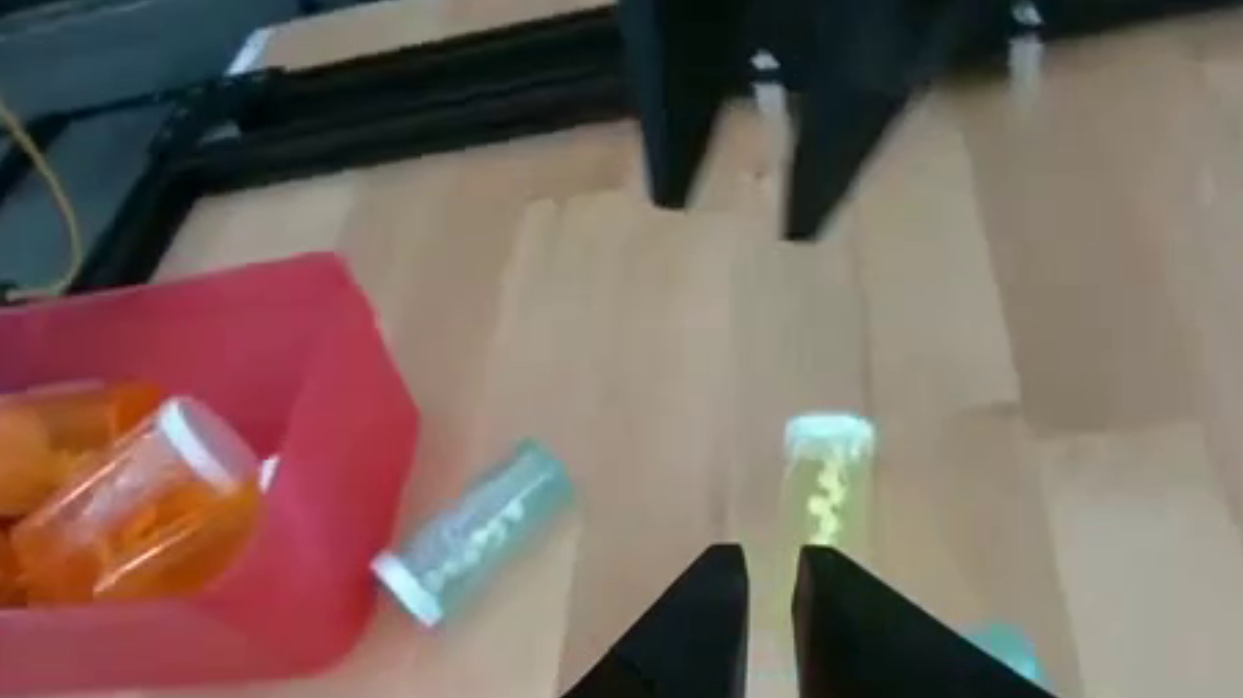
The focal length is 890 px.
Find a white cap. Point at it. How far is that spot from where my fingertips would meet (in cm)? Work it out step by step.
Where the fingertips would meet: pixel (775, 592), depth ≈ 11.0 cm
White cap: pixel (390, 567), depth ≈ 26.1 cm
Forward = object depth − fingertip depth = 26.1 − 11.0 = 15.1 cm
Right of the fingertips ≈ -9.9 cm
Down from the fingertips ≈ 2.0 cm
Distance = √(forward² + right² + down²) = √(15.1² + (-9.9)² + 2.0²) = 18.2 cm
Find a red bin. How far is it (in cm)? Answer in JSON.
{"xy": [255, 335], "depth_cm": 29.7}
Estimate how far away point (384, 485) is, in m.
0.295
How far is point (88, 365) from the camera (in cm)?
31.0
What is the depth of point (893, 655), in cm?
7.5
